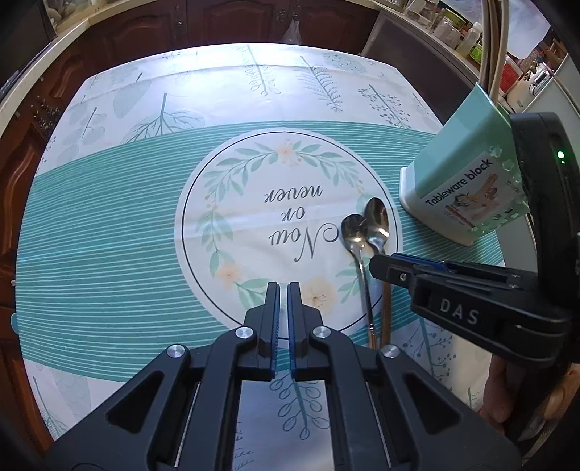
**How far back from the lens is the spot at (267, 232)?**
15.9cm

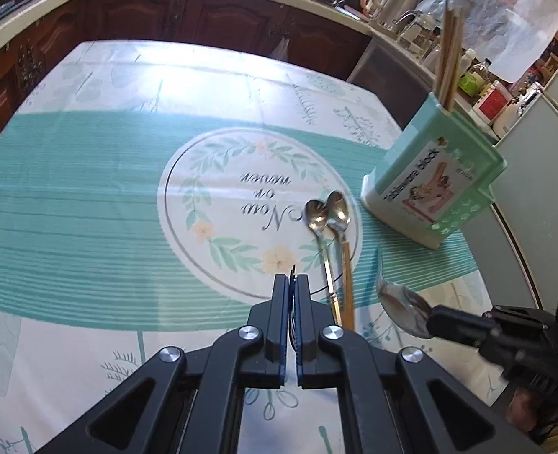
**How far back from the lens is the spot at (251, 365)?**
7.2cm

